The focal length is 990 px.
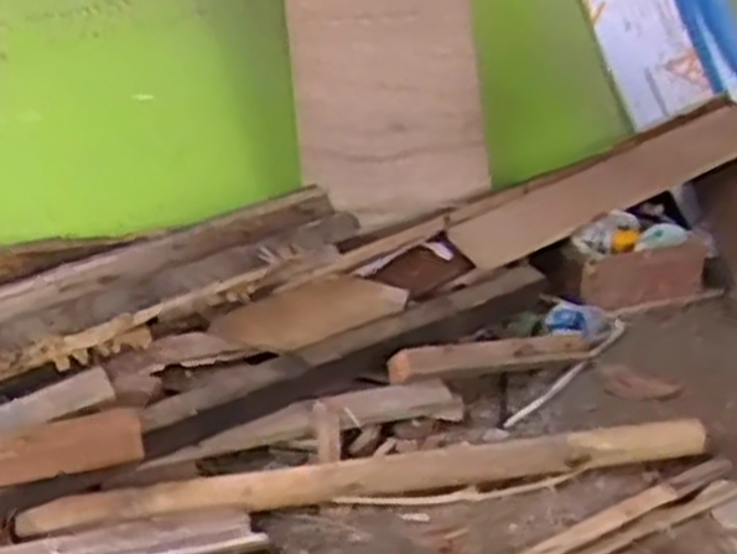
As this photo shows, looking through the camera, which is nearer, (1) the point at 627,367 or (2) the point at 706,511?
(2) the point at 706,511

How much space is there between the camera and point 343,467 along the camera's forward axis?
1.231m

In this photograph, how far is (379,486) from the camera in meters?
1.249

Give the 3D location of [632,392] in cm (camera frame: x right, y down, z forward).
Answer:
(36.4, 15.8, 150.9)

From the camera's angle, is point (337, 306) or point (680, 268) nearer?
point (337, 306)

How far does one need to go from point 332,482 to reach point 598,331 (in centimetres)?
57.9

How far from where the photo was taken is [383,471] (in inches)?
49.12

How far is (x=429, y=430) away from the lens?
1379mm

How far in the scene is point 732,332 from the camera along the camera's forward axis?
64.62 inches

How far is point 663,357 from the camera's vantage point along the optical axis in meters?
1.573

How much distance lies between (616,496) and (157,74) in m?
0.880

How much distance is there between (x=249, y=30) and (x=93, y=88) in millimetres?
267

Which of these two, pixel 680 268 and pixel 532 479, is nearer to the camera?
pixel 532 479

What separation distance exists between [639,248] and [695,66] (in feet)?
1.158

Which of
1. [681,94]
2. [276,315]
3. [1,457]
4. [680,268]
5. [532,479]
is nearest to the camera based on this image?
[1,457]

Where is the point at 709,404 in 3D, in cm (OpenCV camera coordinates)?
(46.2, 17.1, 149.9)

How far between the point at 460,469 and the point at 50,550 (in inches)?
20.09

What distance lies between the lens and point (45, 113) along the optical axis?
1506 mm

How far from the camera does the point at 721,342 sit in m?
1.624

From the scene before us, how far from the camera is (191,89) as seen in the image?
60.15 inches

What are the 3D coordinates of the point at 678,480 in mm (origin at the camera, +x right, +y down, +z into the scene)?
(375, 246, 1342)

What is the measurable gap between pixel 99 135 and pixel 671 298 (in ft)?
3.081

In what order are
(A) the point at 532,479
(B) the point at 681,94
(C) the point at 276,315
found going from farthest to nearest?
(B) the point at 681,94 → (C) the point at 276,315 → (A) the point at 532,479
